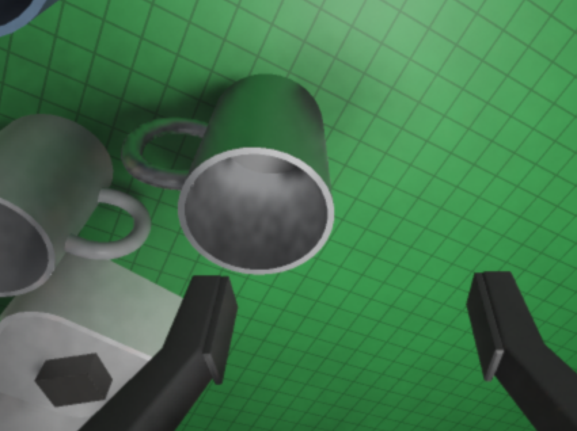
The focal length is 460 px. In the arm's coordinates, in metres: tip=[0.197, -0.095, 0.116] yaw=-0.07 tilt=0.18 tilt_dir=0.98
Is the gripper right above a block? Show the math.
Block: pixel (73, 380)
Where the gripper would land: (320, 76)
Offset right in the image ≈ -0.219 m
Offset up in the image ≈ -0.241 m
Image right, in the arm's axes = (cos(yaw), sin(yaw)) = (cos(-0.07), sin(-0.07)) = (0.998, -0.070)
Image up, in the arm's axes = (-sin(yaw), cos(yaw)) = (0.070, 0.998)
Move = offset right × image right + offset up × image up = -0.219 × (0.998, -0.070) + (-0.241) × (0.070, 0.998) = (-0.235, -0.225) m
Goal = tip + move = (0.197, -0.095) + (-0.235, -0.225) = (-0.038, -0.320) m
Distance to move = √((-0.235)² + (-0.225)²) = 0.325 m
Lined up (within 0.02 m)? 0.325 ≥ 0.02, so no
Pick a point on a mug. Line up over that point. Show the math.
Mug: pixel (249, 190)
Where the gripper would land: (320, 76)
Offset right in the image ≈ -0.051 m
Offset up in the image ≈ -0.063 m
Image right, in the arm's axes = (cos(yaw), sin(yaw)) = (cos(-0.07), sin(-0.07)) = (0.998, -0.070)
Image up, in the arm's axes = (-sin(yaw), cos(yaw)) = (0.070, 0.998)
Move = offset right × image right + offset up × image up = -0.051 × (0.998, -0.070) + (-0.063) × (0.070, 0.998) = (-0.055, -0.059) m
Goal = tip + move = (0.197, -0.095) + (-0.055, -0.059) = (0.142, -0.154) m
Distance to move = √((-0.055)² + (-0.059)²) = 0.081 m
Lined up before moving (within 0.02 m)? 0.081 ≥ 0.02, so no
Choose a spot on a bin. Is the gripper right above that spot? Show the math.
Bin: pixel (3, 386)
Where the gripper would land: (320, 76)
Offset right in the image ≈ -0.298 m
Offset up in the image ≈ -0.268 m
Image right, in the arm's axes = (cos(yaw), sin(yaw)) = (cos(-0.07), sin(-0.07)) = (0.998, -0.070)
Image up, in the arm's axes = (-sin(yaw), cos(yaw)) = (0.070, 0.998)
Move = offset right × image right + offset up × image up = -0.298 × (0.998, -0.070) + (-0.268) × (0.070, 0.998) = (-0.316, -0.247) m
Goal = tip + move = (0.197, -0.095) + (-0.316, -0.247) = (-0.119, -0.342) m
Distance to move = √((-0.316)² + (-0.247)²) = 0.401 m
Lined up (within 0.02 m)? 0.401 ≥ 0.02, so no
